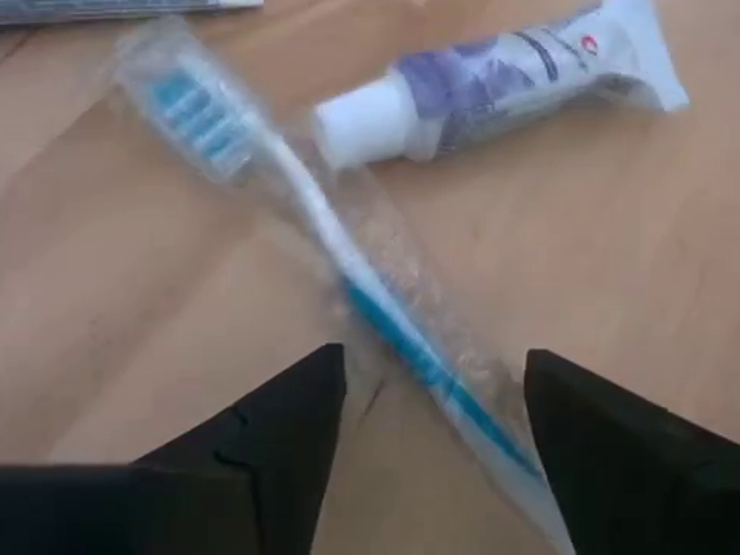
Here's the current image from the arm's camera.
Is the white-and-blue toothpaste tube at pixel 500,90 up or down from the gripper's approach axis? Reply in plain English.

In the gripper frame, the vertical direction toward the white-and-blue toothpaste tube at pixel 500,90 is up.

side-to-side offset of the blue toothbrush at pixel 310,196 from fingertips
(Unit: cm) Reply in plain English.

3.1 cm left, more or less.

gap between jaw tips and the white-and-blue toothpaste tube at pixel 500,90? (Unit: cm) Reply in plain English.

The fingertips are 6.5 cm from the white-and-blue toothpaste tube at pixel 500,90.

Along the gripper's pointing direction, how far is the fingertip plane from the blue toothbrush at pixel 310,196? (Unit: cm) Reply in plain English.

Around 2.1 cm forward.

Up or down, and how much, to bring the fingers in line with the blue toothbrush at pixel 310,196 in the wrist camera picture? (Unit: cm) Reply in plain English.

I'd say 3.3 cm up.

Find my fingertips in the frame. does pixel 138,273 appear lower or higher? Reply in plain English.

In the frame, pixel 138,273 appears higher than the fingertips.

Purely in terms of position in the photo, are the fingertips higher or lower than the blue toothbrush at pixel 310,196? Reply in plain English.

In the photo, the fingertips appear lower than the blue toothbrush at pixel 310,196.

